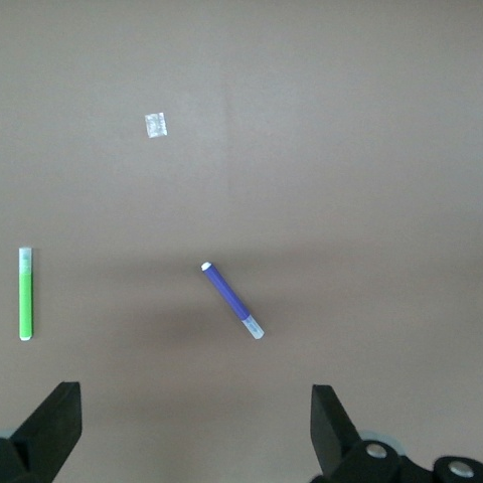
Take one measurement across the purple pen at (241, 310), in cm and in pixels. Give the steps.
Physical size ≈ 13.6 cm
Edge pixels: (204, 262), (261, 337)
Size in pixels = √((261 − 204)² + (337 − 262)²) = 94 px
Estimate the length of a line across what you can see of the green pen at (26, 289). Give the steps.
Physical size ≈ 13.4 cm
Edge pixels: (26, 247), (26, 340)
Size in pixels = 340 − 247 = 93 px
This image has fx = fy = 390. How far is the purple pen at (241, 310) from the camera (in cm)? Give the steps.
Depth = focal length × physical size / size in pixels = 390 × 13.6 / 94 = 56.4 cm
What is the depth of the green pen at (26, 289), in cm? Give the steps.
Depth = focal length × physical size / size in pixels = 390 × 13.4 / 93 = 56.2 cm
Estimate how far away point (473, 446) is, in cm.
60.0
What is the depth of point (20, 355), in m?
0.564
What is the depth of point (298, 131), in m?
0.520
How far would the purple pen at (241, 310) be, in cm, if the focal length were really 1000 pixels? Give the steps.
Depth = focal length × physical size / size in pixels = 1000 × 13.6 / 94 = 144.7 cm
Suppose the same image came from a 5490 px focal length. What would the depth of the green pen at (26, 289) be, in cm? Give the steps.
Depth = focal length × physical size / size in pixels = 5490 × 13.4 / 93 = 791.0 cm
